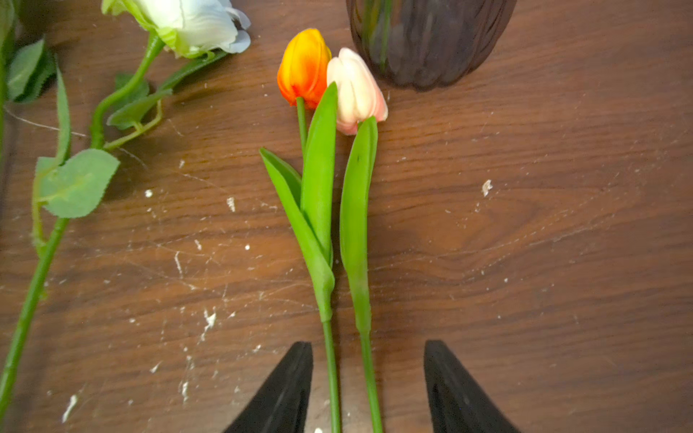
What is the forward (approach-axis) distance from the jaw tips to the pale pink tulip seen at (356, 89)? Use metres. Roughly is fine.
0.10
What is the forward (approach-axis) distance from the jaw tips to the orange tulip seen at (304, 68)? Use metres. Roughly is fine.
0.12
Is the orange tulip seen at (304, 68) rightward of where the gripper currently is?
no
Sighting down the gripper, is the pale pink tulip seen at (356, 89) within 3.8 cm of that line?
no
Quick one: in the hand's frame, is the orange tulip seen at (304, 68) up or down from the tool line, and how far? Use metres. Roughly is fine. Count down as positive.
-0.10
